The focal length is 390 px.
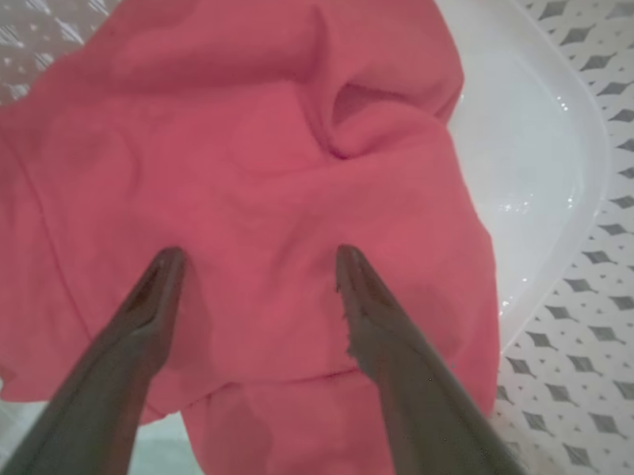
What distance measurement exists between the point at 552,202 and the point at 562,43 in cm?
6.1

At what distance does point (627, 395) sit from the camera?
0.134 meters

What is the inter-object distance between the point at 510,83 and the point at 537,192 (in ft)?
0.145

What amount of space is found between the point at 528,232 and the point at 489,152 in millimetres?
36

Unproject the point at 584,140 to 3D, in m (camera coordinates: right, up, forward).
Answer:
(0.093, 0.034, 0.142)

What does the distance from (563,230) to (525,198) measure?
20 millimetres

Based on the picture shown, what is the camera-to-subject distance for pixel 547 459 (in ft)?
0.464

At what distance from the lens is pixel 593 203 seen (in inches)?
6.02

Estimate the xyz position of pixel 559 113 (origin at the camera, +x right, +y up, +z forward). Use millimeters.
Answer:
(84, 43, 141)

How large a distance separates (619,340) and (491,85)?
0.099 m

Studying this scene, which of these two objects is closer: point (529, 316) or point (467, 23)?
point (467, 23)

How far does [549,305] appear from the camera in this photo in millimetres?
163

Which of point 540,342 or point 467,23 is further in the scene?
point 540,342

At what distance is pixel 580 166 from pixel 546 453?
0.101 meters

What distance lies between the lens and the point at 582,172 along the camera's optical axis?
0.493 ft

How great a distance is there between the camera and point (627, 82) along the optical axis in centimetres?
11.8

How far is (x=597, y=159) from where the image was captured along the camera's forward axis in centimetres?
14.3

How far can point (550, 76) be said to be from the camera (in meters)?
0.133

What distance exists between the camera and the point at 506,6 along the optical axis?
122 millimetres

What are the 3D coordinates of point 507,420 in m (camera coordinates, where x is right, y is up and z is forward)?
(0.071, -0.069, 0.157)
